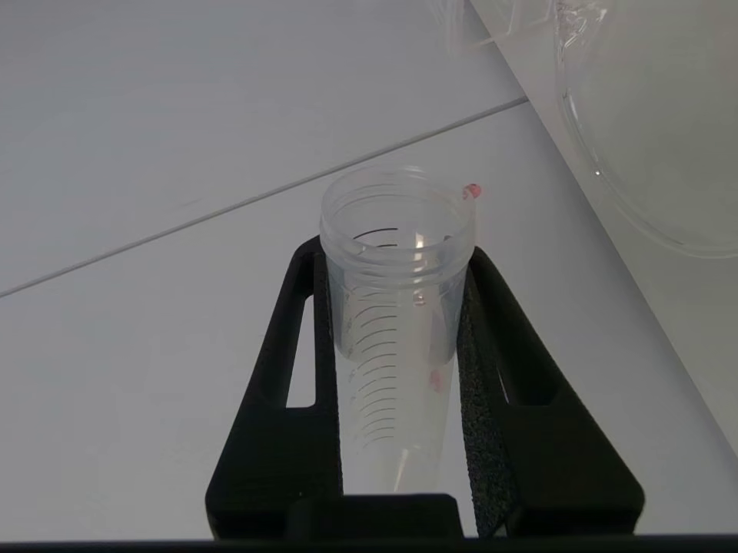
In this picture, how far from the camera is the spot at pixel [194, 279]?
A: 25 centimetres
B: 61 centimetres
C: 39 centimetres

C: 39 centimetres

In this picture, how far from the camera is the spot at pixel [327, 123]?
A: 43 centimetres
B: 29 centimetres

A: 43 centimetres

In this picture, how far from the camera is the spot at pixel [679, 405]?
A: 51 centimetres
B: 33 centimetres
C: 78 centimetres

B: 33 centimetres

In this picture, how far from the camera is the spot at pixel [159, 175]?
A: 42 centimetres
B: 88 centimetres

A: 42 centimetres

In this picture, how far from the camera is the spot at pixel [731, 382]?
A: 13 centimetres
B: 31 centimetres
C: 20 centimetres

B: 31 centimetres

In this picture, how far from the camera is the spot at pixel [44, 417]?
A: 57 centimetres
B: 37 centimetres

B: 37 centimetres

